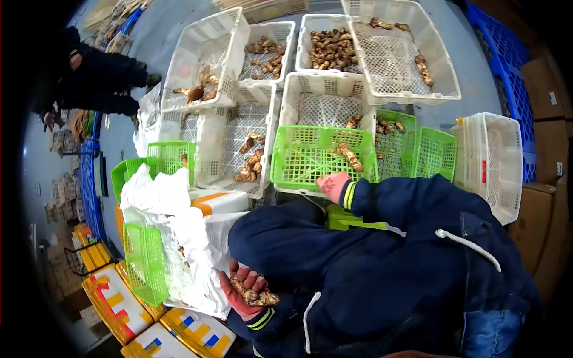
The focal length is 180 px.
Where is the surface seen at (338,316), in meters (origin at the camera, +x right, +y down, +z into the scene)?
(0.058, 0.206, 0.214)

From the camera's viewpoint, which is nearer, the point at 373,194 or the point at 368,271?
the point at 368,271

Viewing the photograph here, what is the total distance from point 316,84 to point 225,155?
562 mm

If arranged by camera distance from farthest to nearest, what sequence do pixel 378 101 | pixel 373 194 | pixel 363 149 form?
pixel 363 149, pixel 378 101, pixel 373 194

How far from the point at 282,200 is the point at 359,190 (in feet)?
1.512

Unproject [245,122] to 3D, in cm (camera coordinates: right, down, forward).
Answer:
(-27.2, -27.9, 85.2)

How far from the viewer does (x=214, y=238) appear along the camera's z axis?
462mm

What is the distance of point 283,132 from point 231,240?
41.2 cm

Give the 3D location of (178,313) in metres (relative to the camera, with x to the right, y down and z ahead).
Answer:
(-0.700, 0.774, 0.664)

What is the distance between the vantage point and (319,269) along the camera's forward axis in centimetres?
37.3

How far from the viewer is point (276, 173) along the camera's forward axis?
65.9 centimetres

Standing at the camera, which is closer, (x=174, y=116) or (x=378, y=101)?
(x=378, y=101)

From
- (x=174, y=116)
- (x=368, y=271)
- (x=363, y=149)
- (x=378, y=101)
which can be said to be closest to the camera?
(x=368, y=271)

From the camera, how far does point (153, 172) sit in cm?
74.4

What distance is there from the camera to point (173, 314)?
25.04 inches

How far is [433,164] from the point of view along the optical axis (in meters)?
0.717

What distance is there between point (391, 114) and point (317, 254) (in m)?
0.597

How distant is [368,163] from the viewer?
2.088 ft

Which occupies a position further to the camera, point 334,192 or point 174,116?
point 174,116

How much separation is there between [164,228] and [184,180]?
289 millimetres

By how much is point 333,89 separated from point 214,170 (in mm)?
698

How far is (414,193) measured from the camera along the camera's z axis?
33.1 centimetres

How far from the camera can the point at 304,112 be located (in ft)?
2.635
